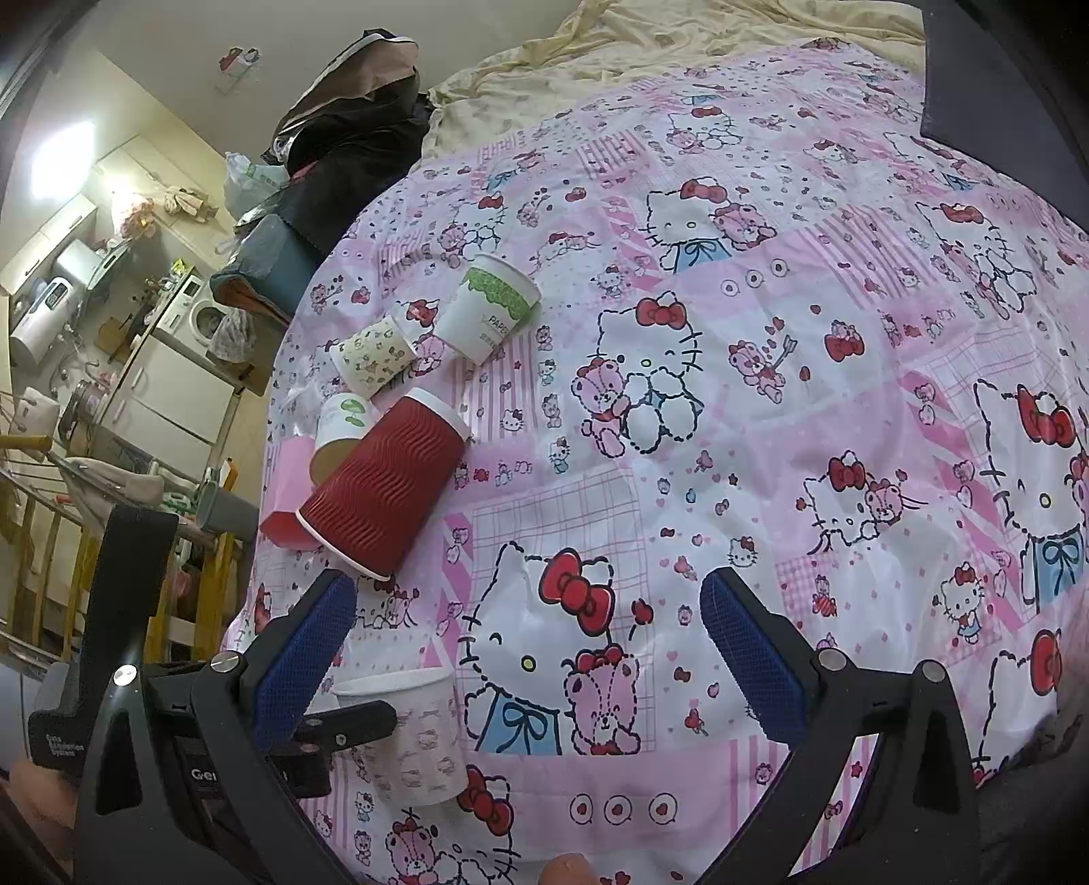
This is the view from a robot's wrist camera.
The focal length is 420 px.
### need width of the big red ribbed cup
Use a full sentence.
From the image, the width of the big red ribbed cup is estimated at 7.3 centimetres.

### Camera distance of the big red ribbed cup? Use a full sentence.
Measured from the camera, the big red ribbed cup is 27.0 centimetres away.

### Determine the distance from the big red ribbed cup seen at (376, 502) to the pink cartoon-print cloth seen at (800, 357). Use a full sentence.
The actual distance between the big red ribbed cup seen at (376, 502) and the pink cartoon-print cloth seen at (800, 357) is close to 29.8 centimetres.

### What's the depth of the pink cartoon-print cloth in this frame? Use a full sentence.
The pink cartoon-print cloth is at a depth of 22.5 centimetres.

